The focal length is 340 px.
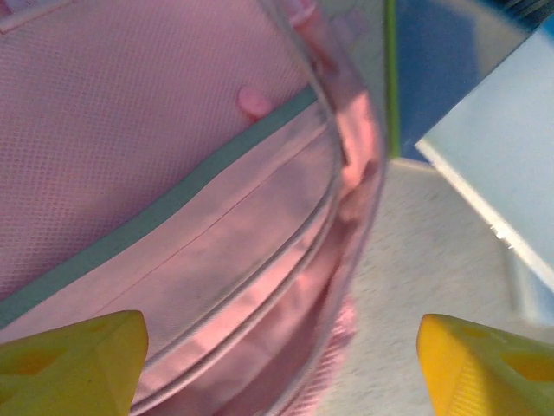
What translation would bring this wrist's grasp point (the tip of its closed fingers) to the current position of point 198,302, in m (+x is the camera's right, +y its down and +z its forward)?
(-0.037, 0.010, 0.062)

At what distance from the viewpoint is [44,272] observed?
0.428ft

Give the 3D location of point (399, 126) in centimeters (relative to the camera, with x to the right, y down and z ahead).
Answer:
(12.7, -8.4, 34.7)

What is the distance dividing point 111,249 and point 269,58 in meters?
0.123

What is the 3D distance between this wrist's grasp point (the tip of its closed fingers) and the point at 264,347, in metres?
0.111

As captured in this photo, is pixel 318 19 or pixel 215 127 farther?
pixel 318 19

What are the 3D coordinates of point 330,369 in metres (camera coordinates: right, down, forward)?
(0.033, 0.101, 0.208)

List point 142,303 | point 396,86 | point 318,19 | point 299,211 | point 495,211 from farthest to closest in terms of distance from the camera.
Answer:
point 396,86 → point 318,19 → point 299,211 → point 142,303 → point 495,211

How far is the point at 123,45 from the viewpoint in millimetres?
148

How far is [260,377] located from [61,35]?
0.194 meters

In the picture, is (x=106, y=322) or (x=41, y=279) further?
(x=41, y=279)

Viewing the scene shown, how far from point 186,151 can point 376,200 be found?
0.412ft

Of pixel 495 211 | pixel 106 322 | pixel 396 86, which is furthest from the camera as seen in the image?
pixel 396 86

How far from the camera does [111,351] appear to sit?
0.251 ft

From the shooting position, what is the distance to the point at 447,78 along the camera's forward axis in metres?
0.393

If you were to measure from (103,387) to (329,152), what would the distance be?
150 mm

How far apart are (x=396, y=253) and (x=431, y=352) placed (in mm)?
257

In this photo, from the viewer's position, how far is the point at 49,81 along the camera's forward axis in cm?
13.6

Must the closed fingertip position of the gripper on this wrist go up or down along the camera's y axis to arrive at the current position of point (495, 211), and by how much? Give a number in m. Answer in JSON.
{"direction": "up", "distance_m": 0.033}

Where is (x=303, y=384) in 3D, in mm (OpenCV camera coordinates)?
(15, 101, 192)

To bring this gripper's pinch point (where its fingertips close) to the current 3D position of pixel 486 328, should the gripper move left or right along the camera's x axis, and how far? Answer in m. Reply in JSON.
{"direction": "right", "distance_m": 0.049}

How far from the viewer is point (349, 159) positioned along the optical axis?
229mm

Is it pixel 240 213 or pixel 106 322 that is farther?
pixel 240 213

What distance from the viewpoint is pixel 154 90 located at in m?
0.152

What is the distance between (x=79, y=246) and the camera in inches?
5.33

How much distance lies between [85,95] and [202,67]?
5.4cm

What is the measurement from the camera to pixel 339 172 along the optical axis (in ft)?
0.631
